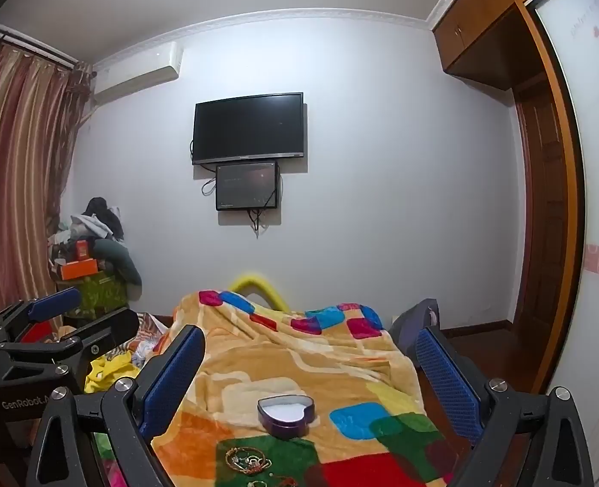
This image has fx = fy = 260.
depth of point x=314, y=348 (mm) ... 806
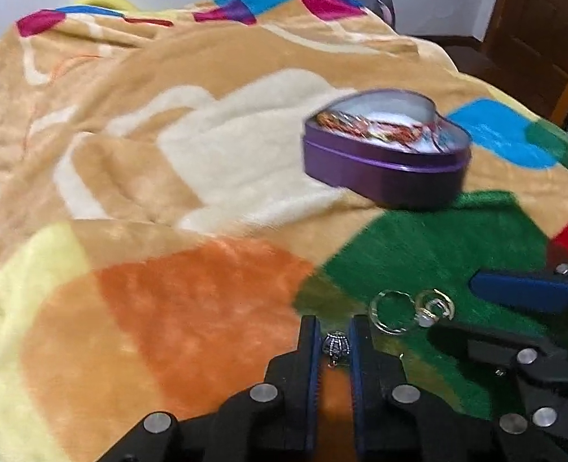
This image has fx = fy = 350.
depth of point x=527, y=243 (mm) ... 166
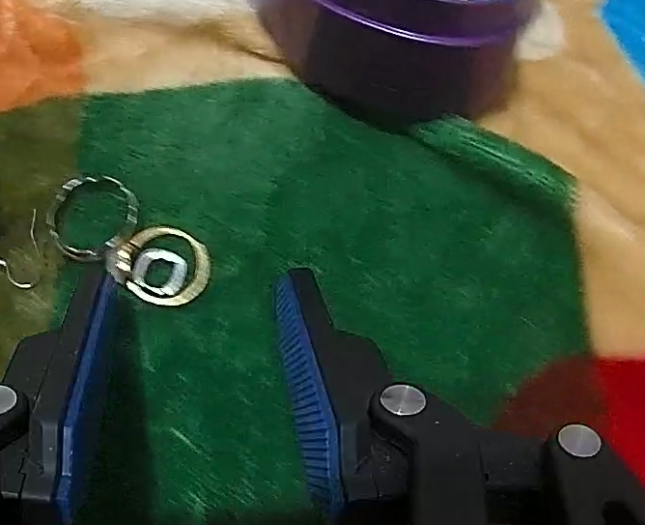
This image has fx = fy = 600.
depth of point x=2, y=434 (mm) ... 70
